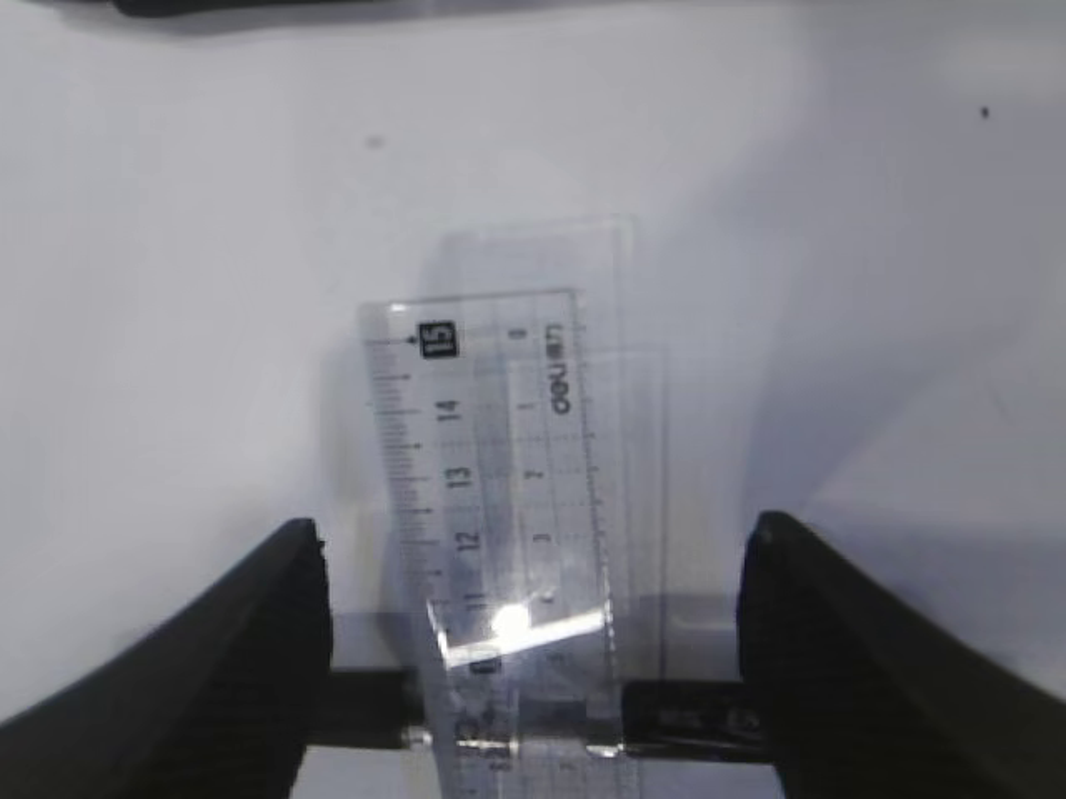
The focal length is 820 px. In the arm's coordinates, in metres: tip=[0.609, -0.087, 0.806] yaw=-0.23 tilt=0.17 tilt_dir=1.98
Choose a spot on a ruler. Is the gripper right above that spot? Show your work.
Ruler: at (500, 500)
Spot straight below the gripper: (527, 539)
Offset right in the picture ~ -0.004 m
Offset up in the picture ~ 0.008 m
Picture right, in the arm's axes = (cos(yaw), sin(yaw)) = (cos(-0.23), sin(-0.23)) = (0.974, -0.228)
Picture up, in the arm's axes = (-sin(yaw), cos(yaw)) = (0.228, 0.974)
Move = offset right * picture right + offset up * picture up = -0.004 * (0.974, -0.228) + 0.008 * (0.228, 0.974) = (-0.002, 0.009) m
Target = tip + move = (0.609, -0.087) + (-0.002, 0.009) = (0.607, -0.078) m
Length of the move = sqrt((-0.002)**2 + 0.009**2) = 0.009 m
Lined up (within 0.02 m)? 0.009 < 0.02, so yes
